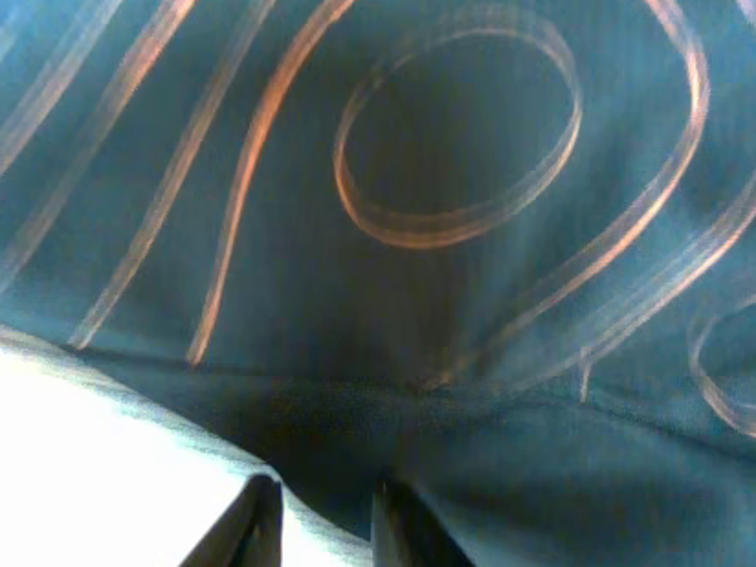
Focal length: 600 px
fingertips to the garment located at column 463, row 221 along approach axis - 1.6 centimeters
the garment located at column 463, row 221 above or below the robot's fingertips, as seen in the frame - above
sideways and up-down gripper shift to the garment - right 2.1 centimeters, up 4.3 centimeters
